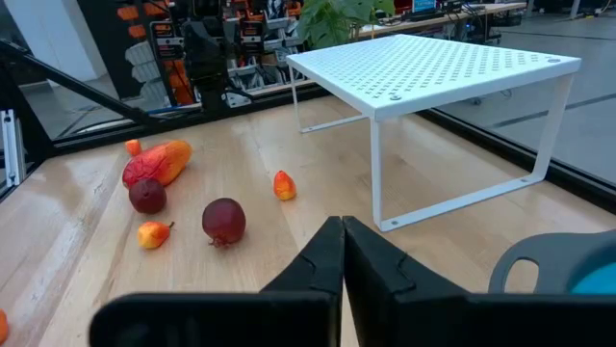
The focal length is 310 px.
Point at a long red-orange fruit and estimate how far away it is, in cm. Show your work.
Location: (159, 163)
Edge pixels: (123, 178), (189, 156)
Span in pixels = sqrt((189 - 123)^2 + (178 - 156)^2) = 70 px
Physical span: about 9.6 cm
Depth = focal length * physical span / span in pixels = 310 * 9.6 / 70 = 42.5 cm
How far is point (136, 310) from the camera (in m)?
0.04
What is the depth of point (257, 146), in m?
0.51
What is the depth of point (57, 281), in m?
0.31
